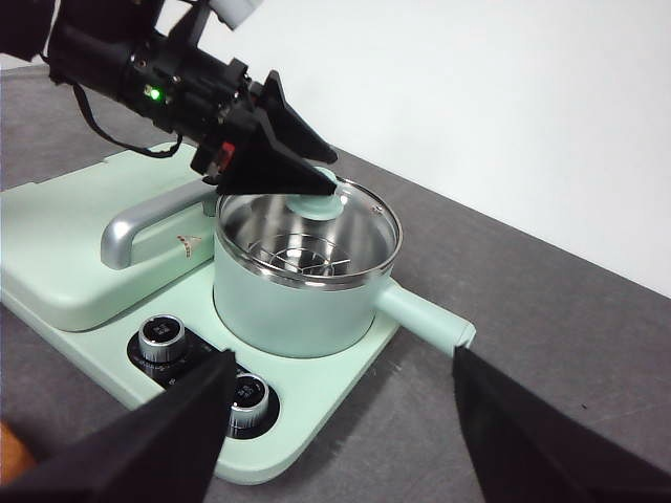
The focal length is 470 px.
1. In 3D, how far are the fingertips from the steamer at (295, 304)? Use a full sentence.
From the fingertips, the distance to the steamer at (295, 304) comes to 0.235 meters.
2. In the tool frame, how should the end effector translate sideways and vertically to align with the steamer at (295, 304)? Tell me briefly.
Shift 0.037 meters left and 0.095 meters down.
